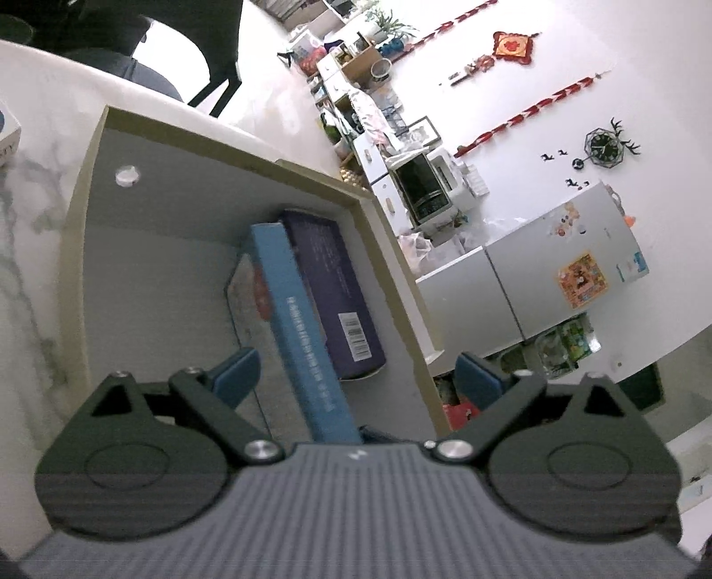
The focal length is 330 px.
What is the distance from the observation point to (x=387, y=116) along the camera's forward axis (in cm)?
252.1

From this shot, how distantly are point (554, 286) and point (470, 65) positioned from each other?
1968 millimetres

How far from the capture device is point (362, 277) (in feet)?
0.808

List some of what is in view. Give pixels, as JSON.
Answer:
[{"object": "marble table", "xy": [27, 249]}]

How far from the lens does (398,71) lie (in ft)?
8.462

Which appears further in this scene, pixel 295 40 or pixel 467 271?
pixel 295 40

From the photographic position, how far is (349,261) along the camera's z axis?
0.252 metres

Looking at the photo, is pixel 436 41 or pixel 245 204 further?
pixel 436 41

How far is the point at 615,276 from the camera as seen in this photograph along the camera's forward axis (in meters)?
1.111

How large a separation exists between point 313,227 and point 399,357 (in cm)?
11.1

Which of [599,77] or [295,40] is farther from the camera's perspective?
[295,40]

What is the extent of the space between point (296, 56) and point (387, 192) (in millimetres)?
2147

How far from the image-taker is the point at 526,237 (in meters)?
1.351

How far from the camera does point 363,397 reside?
8.94 inches

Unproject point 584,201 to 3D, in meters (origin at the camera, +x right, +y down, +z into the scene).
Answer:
(0.999, -0.349, 1.201)

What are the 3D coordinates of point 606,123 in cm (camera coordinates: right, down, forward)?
(162.3, -103.1, 154.4)

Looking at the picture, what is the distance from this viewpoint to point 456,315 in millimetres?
1559

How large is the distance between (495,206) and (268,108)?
1679mm
